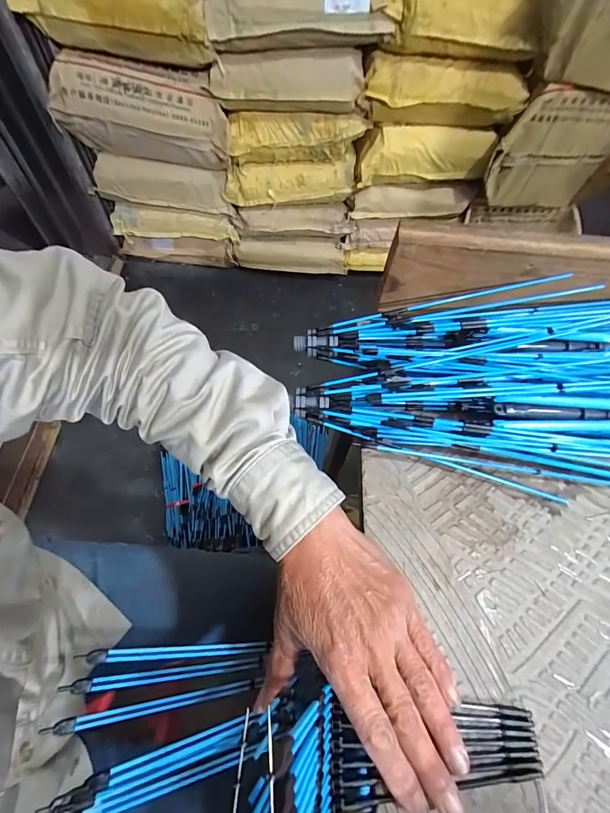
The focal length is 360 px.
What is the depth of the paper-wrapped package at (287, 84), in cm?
94.4
